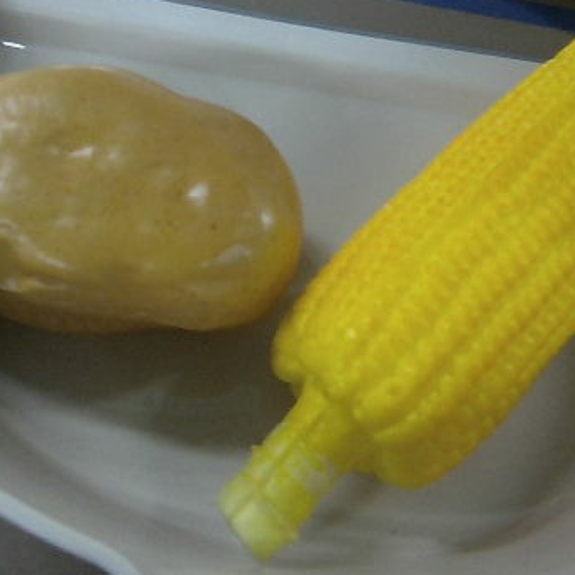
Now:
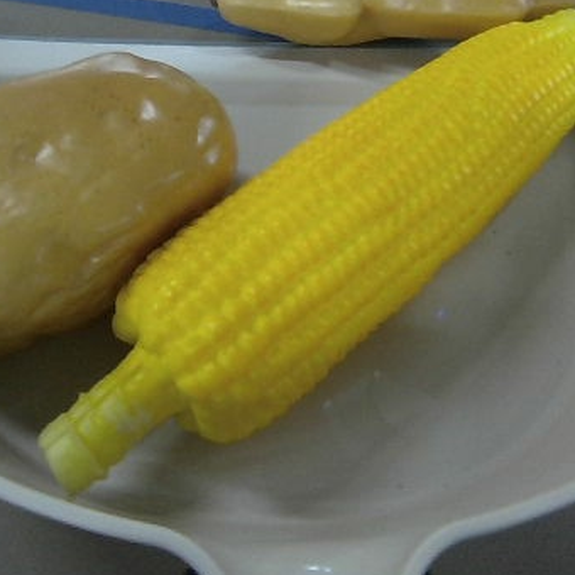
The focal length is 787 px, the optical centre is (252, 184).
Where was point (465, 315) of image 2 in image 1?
hidden
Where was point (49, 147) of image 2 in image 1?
moved
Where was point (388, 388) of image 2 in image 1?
hidden
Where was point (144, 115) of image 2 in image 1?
moved
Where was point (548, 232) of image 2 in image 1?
out of view
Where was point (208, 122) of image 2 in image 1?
moved
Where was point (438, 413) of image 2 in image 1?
hidden
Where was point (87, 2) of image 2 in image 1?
out of view
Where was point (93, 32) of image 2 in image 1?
out of view
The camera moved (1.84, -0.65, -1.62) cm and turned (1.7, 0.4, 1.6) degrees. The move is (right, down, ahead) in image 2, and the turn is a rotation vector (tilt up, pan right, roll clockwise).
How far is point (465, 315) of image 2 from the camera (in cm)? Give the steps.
In image 1: hidden, so can't triangulate
Depth by eye: about 22.6 cm
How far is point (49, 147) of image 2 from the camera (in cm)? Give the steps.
In image 1: it moved, so can't triangulate
Depth by eye: about 18.7 cm
